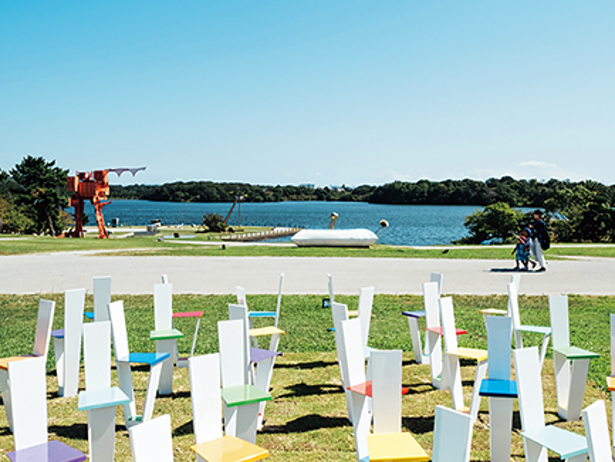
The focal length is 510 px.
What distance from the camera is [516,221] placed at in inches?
1578

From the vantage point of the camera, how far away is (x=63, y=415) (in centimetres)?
600

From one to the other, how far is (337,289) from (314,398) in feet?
24.9

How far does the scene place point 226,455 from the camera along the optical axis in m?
3.12

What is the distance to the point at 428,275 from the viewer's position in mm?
16347

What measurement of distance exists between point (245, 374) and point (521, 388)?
2.27 m

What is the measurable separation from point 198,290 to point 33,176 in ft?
209

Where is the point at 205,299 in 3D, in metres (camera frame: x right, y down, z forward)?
(-2.38, 1.60, 12.31)

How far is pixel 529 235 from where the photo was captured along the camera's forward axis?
701 inches

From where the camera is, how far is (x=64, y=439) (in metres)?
5.30

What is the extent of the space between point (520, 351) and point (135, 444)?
2435 millimetres

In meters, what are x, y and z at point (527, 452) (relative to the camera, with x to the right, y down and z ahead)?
(1.46, 1.46, 3.31)

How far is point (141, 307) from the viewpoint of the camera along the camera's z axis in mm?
11809

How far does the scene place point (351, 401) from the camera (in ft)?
14.5

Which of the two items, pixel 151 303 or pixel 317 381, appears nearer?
pixel 317 381

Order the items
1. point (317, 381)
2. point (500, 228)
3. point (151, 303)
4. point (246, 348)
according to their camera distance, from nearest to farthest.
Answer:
1. point (246, 348)
2. point (317, 381)
3. point (151, 303)
4. point (500, 228)

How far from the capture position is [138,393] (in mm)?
6631

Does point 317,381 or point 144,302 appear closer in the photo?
point 317,381

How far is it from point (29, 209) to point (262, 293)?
5934 cm

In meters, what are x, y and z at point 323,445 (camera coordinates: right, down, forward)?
(0.16, 2.06, 4.97)

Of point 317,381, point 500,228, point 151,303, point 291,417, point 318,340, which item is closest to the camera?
point 291,417

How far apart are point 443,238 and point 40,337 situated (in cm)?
4552
